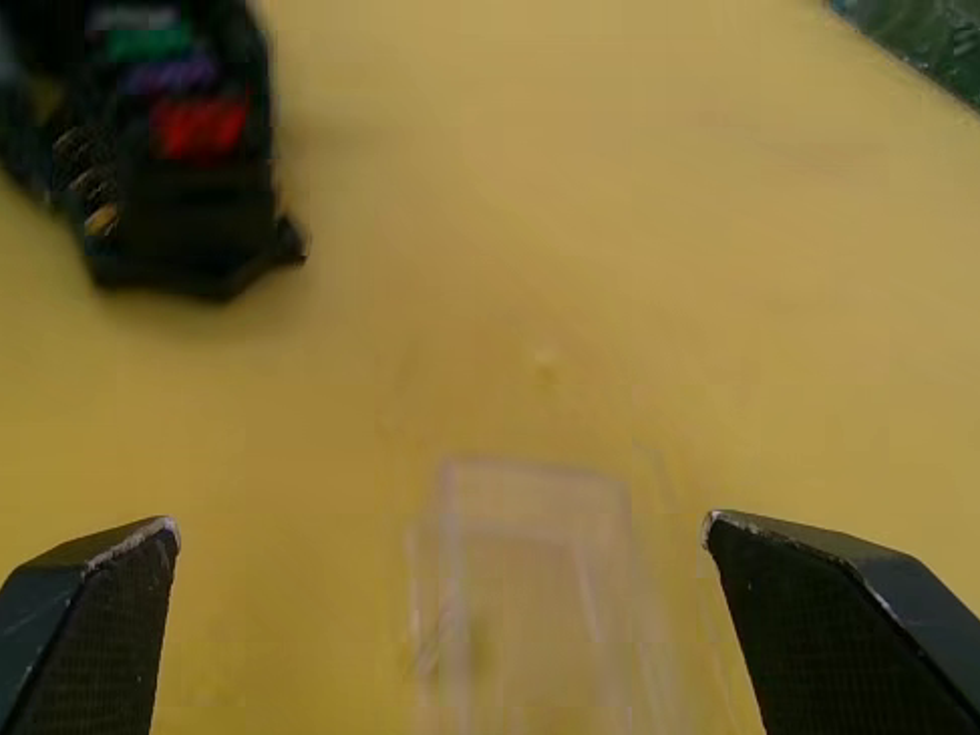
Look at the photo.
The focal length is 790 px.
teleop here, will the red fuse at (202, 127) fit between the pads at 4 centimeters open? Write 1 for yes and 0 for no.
1
